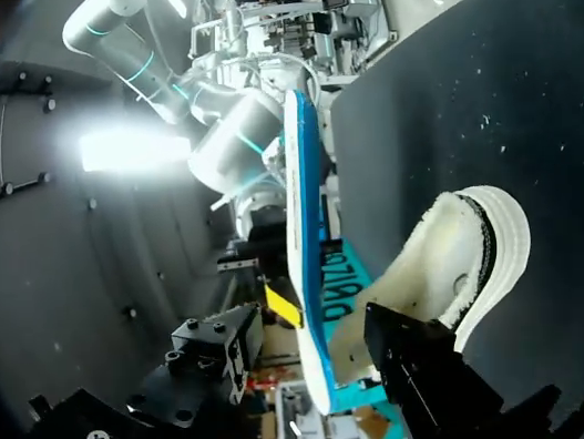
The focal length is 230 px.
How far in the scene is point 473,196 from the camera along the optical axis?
0.357 ft

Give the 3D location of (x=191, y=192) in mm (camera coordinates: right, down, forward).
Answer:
(-2400, -647, 5177)

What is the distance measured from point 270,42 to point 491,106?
402.3 cm

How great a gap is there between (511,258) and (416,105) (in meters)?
0.181

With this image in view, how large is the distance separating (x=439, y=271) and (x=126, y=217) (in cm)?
329.5

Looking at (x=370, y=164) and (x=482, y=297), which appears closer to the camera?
(x=482, y=297)

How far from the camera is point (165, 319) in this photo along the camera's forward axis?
293.6cm

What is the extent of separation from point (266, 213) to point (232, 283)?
214.80 inches

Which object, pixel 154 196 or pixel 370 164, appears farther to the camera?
pixel 154 196

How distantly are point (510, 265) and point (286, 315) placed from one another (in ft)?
0.528

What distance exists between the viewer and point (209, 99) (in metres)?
0.413

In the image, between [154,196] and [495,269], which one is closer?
[495,269]

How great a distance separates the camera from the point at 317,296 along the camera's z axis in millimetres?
114

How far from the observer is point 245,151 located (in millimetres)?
346

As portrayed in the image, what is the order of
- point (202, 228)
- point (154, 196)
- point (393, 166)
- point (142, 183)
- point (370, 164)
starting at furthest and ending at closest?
point (202, 228)
point (154, 196)
point (142, 183)
point (370, 164)
point (393, 166)

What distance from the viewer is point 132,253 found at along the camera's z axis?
2581 millimetres

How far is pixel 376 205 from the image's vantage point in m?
0.390

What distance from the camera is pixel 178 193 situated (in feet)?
15.099

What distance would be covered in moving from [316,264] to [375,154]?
0.298m

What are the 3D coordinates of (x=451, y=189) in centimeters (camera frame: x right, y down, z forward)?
(14.1, -2.8, 17.2)

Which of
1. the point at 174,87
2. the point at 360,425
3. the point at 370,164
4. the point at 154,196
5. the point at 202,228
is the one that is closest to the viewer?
the point at 370,164

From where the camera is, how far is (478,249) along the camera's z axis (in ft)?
0.314

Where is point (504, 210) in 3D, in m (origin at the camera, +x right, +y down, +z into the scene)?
(0.125, -0.007, 0.096)
